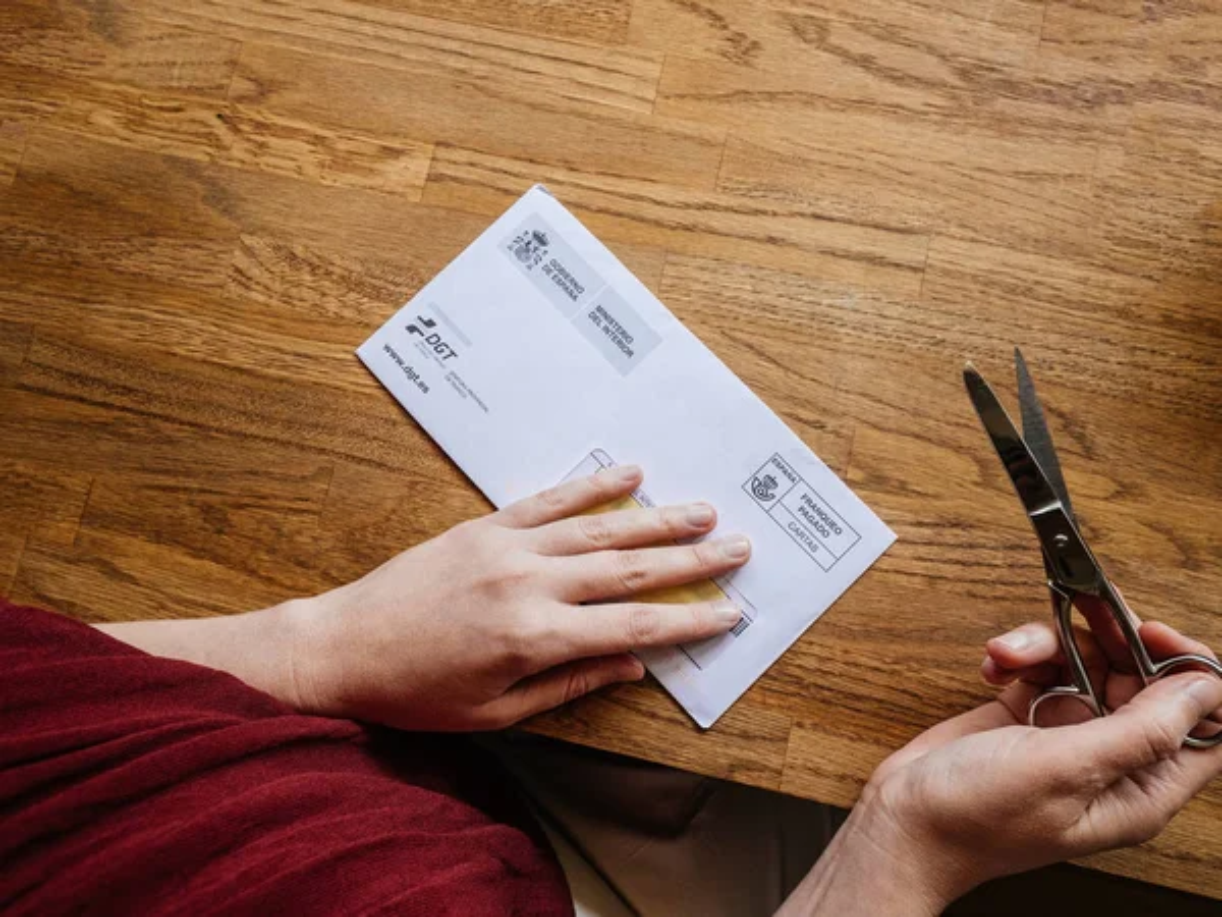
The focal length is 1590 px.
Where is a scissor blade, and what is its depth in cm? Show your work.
Pixel: (1039, 433)
Opposite edges: (1015, 349), (1072, 518)
Apparent span = √((1072 − 1015)² + (518 − 349)²) = 178 px
Actual span ≈ 7.0 cm
Distance from the camera = focal length × actual span ÷ apparent span = 1590 × 7.0 ÷ 178 = 62.5 cm
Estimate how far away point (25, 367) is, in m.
0.70
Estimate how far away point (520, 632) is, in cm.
63.9
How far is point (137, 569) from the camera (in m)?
0.69
